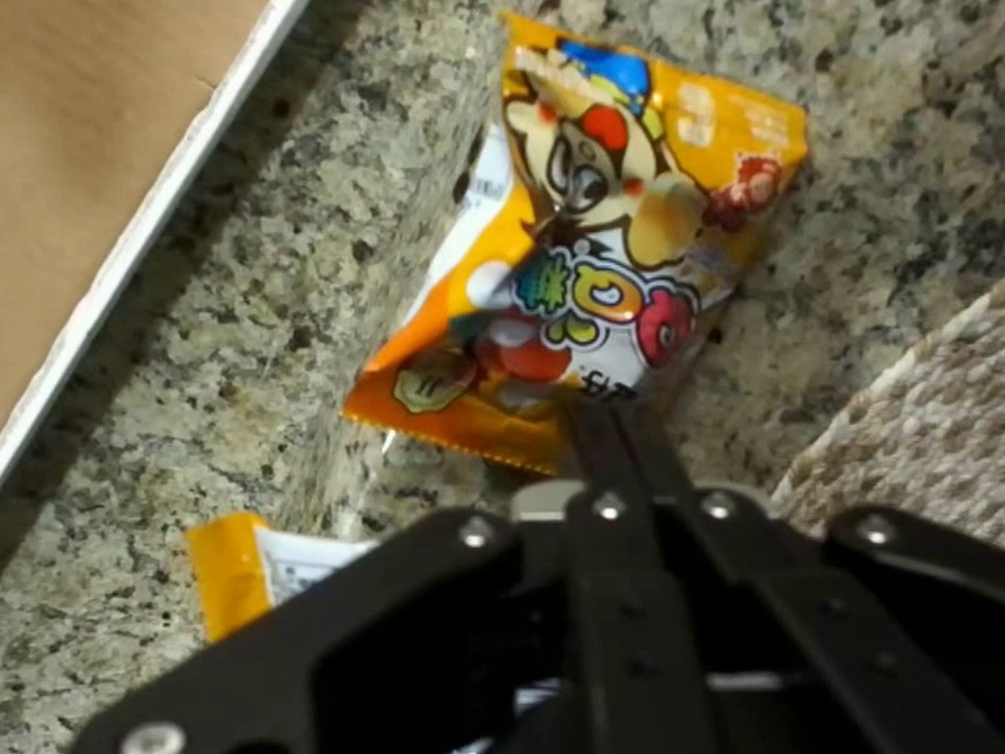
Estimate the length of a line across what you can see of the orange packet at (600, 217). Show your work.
Actual size ≈ 10.9 cm
Edges: (499, 462), (665, 61)
Size in pixels = √((665 − 499)² + (462 − 61)²) = 434 px
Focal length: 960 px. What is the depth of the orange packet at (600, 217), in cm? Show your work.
Depth = focal length × actual size ÷ size in pixels = 960 × 10.9 ÷ 434 = 24.1 cm
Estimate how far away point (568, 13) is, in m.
0.235
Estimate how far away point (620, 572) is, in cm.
10.7
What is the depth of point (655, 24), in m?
0.236
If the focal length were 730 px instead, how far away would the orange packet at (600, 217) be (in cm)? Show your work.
Depth = focal length × actual size ÷ size in pixels = 730 × 10.9 ÷ 434 = 18.3 cm
